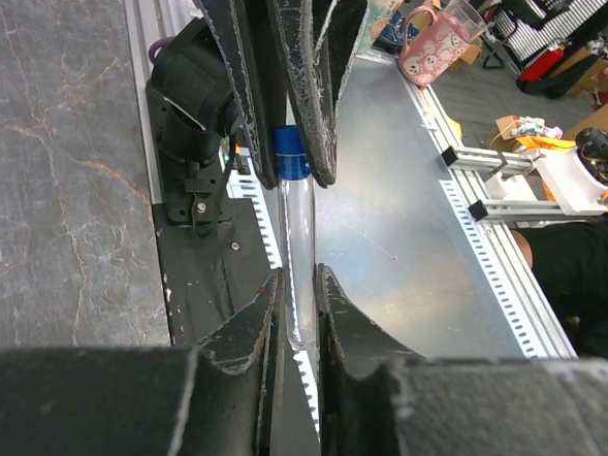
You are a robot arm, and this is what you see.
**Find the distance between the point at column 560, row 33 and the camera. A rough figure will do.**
346 cm

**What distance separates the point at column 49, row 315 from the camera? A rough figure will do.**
32 cm

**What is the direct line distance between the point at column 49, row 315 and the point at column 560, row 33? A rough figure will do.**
435 cm

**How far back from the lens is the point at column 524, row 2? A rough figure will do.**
330 cm

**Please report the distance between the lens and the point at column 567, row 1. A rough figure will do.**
322 cm

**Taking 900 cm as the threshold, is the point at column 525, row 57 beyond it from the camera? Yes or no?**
no

